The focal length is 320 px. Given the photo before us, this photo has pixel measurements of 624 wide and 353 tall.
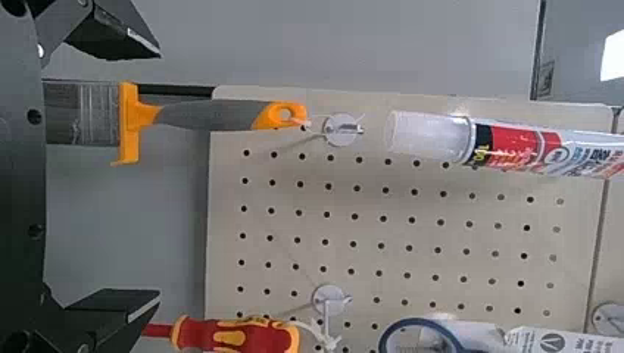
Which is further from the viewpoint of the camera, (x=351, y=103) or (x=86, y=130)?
(x=351, y=103)

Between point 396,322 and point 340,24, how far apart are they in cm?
32.6

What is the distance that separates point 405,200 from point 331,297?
0.127m

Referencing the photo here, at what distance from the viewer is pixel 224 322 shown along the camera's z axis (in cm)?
25.6

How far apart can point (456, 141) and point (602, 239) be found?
0.769 ft

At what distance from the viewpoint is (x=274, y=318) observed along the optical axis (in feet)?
1.120

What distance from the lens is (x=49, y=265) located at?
0.385m

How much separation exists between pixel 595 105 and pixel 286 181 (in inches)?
12.47

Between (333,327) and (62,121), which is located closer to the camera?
(62,121)

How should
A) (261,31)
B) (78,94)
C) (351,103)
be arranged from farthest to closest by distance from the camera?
(261,31) → (351,103) → (78,94)

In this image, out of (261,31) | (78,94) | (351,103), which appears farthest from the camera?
(261,31)

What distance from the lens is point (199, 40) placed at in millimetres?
353

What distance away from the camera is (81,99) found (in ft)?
0.796

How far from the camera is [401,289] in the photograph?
333mm

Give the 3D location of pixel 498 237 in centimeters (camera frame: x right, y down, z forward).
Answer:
(18.9, 5.9, 32.5)

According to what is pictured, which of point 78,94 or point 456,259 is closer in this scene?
point 78,94

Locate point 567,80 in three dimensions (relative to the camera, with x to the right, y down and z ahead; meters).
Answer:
(0.268, -0.106, 0.335)

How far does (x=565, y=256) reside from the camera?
325mm

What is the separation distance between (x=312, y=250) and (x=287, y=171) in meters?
0.087

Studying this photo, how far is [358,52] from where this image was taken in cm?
34.5

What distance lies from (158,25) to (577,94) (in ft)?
1.514

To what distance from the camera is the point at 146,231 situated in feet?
1.228

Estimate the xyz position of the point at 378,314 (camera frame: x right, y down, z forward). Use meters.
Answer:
(0.068, 0.141, 0.336)
